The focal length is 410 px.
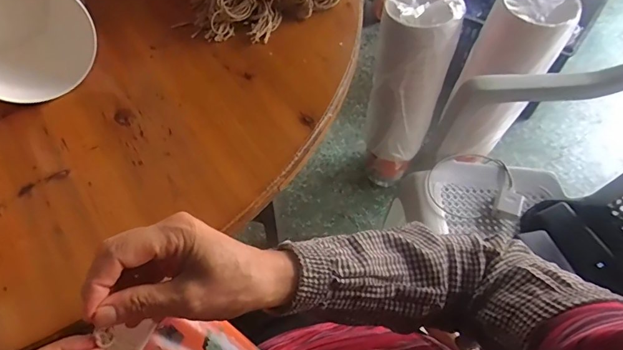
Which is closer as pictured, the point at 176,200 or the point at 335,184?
the point at 176,200

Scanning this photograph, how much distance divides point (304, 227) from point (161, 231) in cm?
109.2

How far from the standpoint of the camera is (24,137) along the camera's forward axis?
52.1cm

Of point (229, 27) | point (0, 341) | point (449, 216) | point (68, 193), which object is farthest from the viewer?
point (449, 216)

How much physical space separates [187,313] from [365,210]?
3.712ft

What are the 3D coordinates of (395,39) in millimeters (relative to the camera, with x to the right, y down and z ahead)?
(187, -307, 979)

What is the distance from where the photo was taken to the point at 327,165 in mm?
1450

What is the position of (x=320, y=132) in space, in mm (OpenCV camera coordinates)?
(10, -54, 541)

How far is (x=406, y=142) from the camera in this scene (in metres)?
1.21

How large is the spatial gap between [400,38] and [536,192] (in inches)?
17.64

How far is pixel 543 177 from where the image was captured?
3.032 feet

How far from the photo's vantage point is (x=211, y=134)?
52.8cm

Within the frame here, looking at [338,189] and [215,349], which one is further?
[338,189]

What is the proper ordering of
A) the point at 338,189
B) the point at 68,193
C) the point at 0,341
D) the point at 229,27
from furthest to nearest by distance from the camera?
the point at 338,189 > the point at 229,27 > the point at 68,193 > the point at 0,341

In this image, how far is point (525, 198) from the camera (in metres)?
0.92

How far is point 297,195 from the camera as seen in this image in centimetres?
139.0

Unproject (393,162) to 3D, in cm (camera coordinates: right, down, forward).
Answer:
(24.4, -3.5, 127.5)

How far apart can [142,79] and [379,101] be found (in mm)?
711

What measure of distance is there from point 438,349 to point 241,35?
50.3 centimetres

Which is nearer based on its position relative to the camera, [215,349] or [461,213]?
[215,349]

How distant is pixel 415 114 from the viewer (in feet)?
3.75

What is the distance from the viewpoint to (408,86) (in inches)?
41.73

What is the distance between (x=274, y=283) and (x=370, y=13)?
5.842 ft
